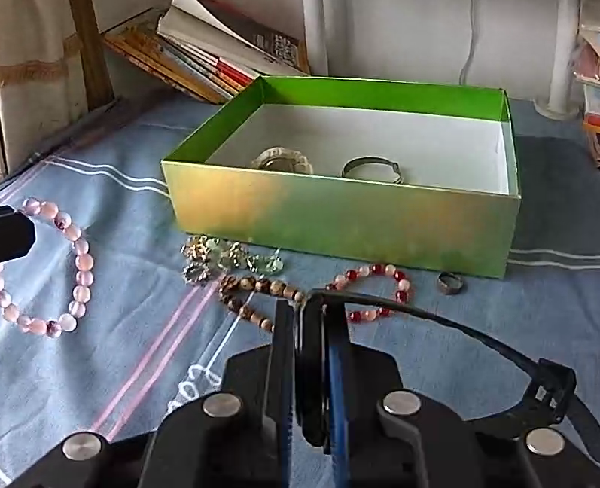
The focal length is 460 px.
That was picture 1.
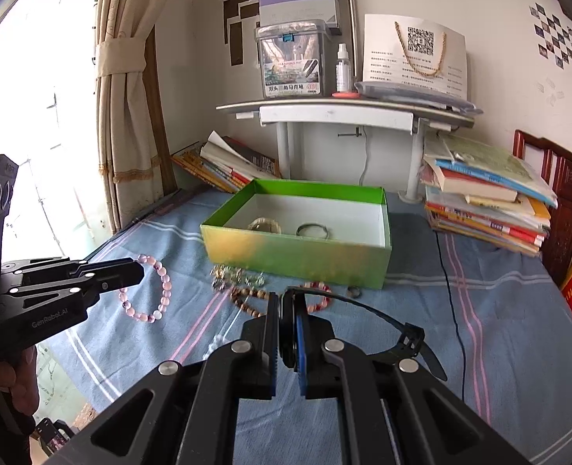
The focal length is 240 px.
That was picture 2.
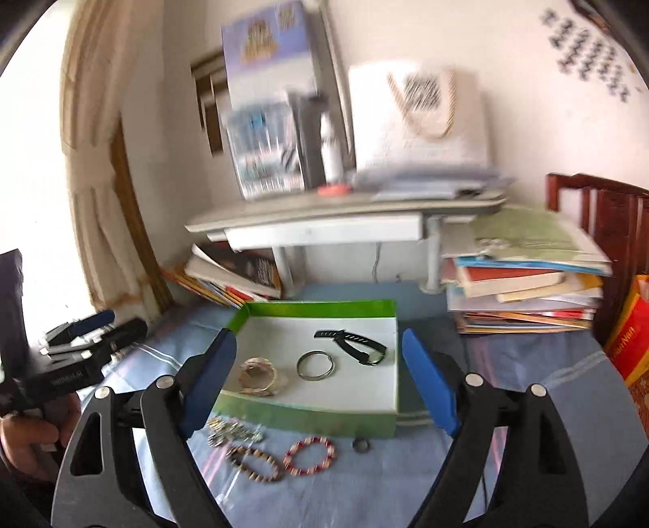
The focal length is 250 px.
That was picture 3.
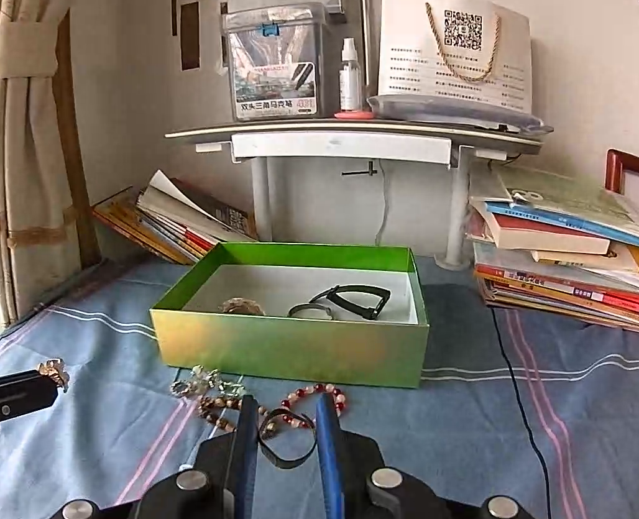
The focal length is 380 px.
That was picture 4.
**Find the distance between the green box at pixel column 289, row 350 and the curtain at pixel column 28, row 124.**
50.7 cm

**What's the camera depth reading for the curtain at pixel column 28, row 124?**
42.6 cm

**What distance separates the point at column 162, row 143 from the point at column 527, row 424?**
78.8 cm

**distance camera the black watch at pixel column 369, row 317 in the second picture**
27.6 cm

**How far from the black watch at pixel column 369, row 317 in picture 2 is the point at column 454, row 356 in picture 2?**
12.4 cm

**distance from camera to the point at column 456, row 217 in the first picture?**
30.2 cm

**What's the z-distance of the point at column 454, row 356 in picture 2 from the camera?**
20.1 cm

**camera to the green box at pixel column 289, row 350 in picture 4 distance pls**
35.4 cm

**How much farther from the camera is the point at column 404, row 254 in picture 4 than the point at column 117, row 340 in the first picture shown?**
20.5 cm

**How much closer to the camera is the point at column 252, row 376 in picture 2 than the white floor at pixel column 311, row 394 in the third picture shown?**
26.4 cm

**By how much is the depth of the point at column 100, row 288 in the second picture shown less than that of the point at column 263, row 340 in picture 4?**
22.8 cm

